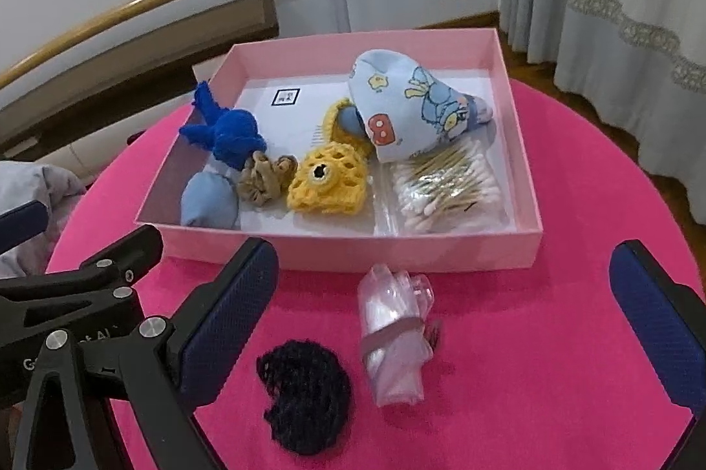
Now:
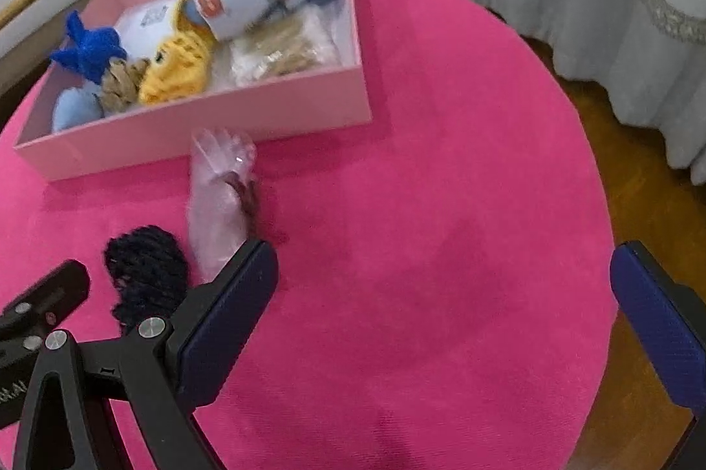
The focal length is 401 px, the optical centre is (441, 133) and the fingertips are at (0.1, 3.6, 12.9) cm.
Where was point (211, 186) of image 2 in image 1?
[390, 326]
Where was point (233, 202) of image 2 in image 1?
[417, 342]
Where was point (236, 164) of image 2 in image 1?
[419, 310]
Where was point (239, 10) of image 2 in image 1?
[410, 141]
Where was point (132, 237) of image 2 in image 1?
[292, 353]
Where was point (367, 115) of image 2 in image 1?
[529, 263]
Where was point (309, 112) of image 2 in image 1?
[479, 258]
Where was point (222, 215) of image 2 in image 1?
[403, 354]
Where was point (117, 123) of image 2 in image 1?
[280, 239]
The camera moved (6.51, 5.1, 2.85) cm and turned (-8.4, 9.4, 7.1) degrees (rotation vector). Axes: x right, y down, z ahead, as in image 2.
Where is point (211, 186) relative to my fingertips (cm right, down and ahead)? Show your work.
Same point in image 1: (390, 326)
Lens distortion: too large to triangulate
Depth by eye ≈ 17.0 cm
Right of the camera ≈ -11.2 cm
Down from the camera ≈ 2.6 cm
From the fingertips = (right, down, depth) - fingertips = (-11.2, 2.6, 17.0) - (0.1, 3.6, 12.9) = (-11.3, -1.0, 4.1) cm
Between the fingers? no
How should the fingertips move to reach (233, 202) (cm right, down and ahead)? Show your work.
Same point in image 1: (417, 342)
Lens distortion: too large to triangulate
Depth by eye ≈ 16.9 cm
Right of the camera ≈ -9.8 cm
Down from the camera ≈ 3.3 cm
From the fingertips = (right, down, depth) - fingertips = (-9.8, 3.3, 16.9) - (0.1, 3.6, 12.9) = (-9.9, -0.3, 4.0) cm
Between the fingers? no
